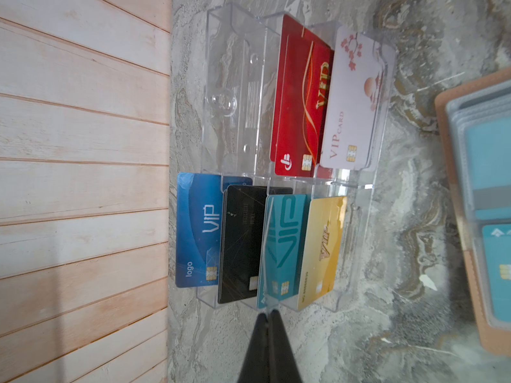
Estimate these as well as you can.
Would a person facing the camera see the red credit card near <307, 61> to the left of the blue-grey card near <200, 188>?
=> yes
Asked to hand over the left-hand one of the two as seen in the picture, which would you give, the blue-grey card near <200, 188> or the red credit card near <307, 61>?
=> the blue-grey card
